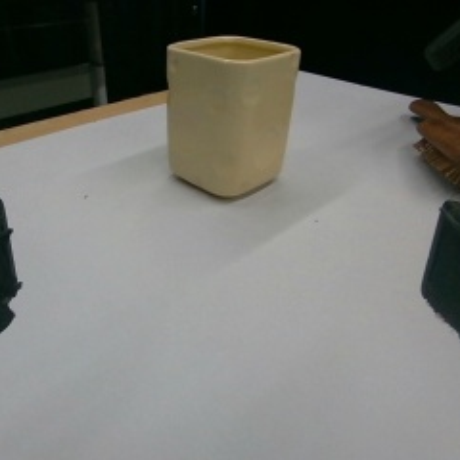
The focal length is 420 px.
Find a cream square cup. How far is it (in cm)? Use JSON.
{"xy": [230, 71], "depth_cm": 28.1}
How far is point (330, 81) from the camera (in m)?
0.66
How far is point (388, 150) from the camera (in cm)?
43.6
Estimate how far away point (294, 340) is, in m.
0.22
